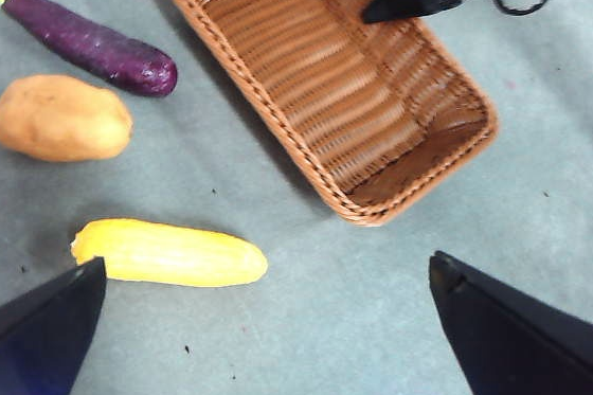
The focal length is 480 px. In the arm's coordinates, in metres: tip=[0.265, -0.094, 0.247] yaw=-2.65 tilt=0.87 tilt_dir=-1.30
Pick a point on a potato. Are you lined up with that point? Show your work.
Potato: at (51, 118)
Going straight down, the gripper lands at: (183, 365)
Gap right in the image ≈ -0.106 m
Gap up in the image ≈ 0.145 m
Image right, in the arm's axes = (cos(yaw), sin(yaw)) = (cos(-2.65), sin(-2.65)) = (-0.882, -0.472)
Image up, in the arm's axes = (-sin(yaw), cos(yaw)) = (0.472, -0.882)
Move = gap right × image right + gap up × image up = -0.106 × (-0.882, -0.472) + 0.145 × (0.472, -0.882) = (0.162, -0.078) m
New position = tip + move = (0.265, -0.094) + (0.162, -0.078) = (0.427, -0.172) m
Length of the move = √(0.162² + (-0.078)²) = 0.180 m
Lined up (within 0.02 m)? 0.180 ≥ 0.02, so no
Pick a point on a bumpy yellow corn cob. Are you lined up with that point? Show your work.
Bumpy yellow corn cob: at (140, 250)
Going straight down, the gripper lands at: (183, 365)
Gap right in the image ≈ -0.038 m
Gap up in the image ≈ 0.065 m
Image right, in the arm's axes = (cos(yaw), sin(yaw)) = (cos(-2.65), sin(-2.65)) = (-0.882, -0.472)
Image up, in the arm's axes = (-sin(yaw), cos(yaw)) = (0.472, -0.882)
Move = gap right × image right + gap up × image up = -0.038 × (-0.882, -0.472) + 0.065 × (0.472, -0.882) = (0.064, -0.039) m
New position = tip + move = (0.265, -0.094) + (0.064, -0.039) = (0.329, -0.133) m
Length of the move = √(0.064² + (-0.039)²) = 0.075 m
Lined up (within 0.02 m)? 0.075 ≥ 0.02, so no
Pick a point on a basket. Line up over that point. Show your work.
Basket: at (371, 107)
Going straight down, the gripper lands at: (183, 365)
Gap right in the image ≈ 0.161 m
Gap up in the image ≈ 0.237 m
Image right, in the arm's axes = (cos(yaw), sin(yaw)) = (cos(-2.65), sin(-2.65)) = (-0.882, -0.472)
Image up, in the arm's axes = (-sin(yaw), cos(yaw)) = (0.472, -0.882)
Move = gap right × image right + gap up × image up = 0.161 × (-0.882, -0.472) + 0.237 × (0.472, -0.882) = (-0.030, -0.285) m
New position = tip + move = (0.265, -0.094) + (-0.030, -0.285) = (0.235, -0.379) m
Length of the move = √((-0.030)² + (-0.285)²) = 0.287 m
Lined up before the move (within 0.02 m)? 0.287 ≥ 0.02, so no
